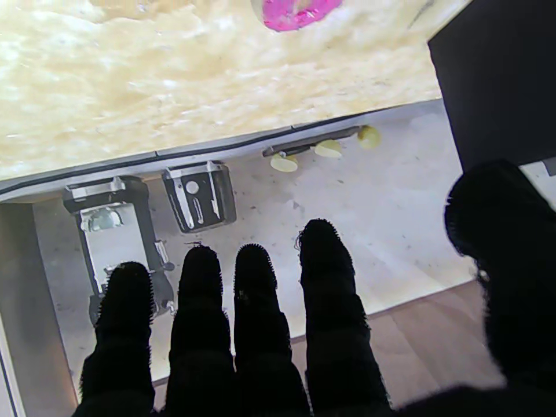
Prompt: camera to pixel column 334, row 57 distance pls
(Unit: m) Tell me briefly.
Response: From where the picture was taken, pixel column 334, row 57 is about 0.310 metres away.

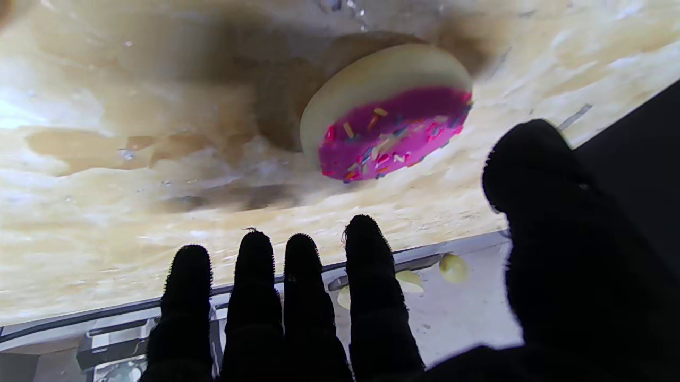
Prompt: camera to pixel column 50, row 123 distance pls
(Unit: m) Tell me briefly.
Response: From where the picture was taken, pixel column 50, row 123 is about 0.090 metres away.

